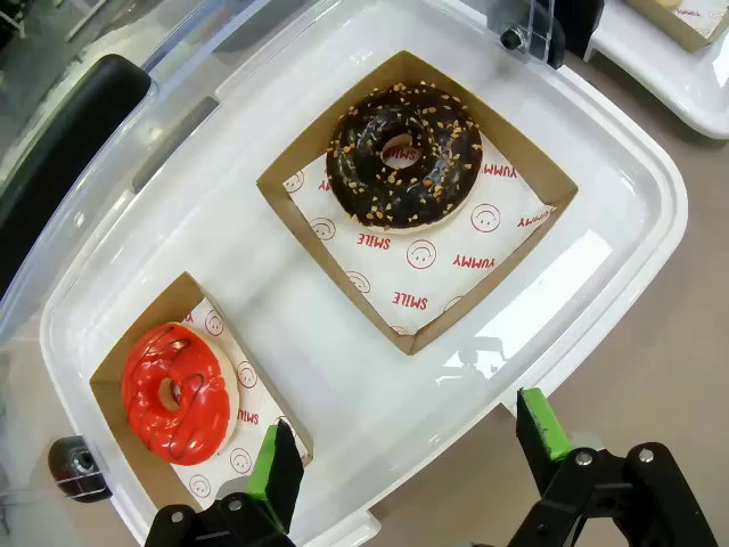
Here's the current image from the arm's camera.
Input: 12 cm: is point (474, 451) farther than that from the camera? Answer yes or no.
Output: yes
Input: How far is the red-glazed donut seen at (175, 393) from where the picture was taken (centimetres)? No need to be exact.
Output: around 24 cm
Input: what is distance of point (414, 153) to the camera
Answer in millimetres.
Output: around 227 mm
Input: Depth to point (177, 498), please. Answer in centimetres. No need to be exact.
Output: around 24 cm
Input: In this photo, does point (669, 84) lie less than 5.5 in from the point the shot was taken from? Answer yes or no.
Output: no
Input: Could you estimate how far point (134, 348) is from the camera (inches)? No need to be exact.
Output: around 10 in
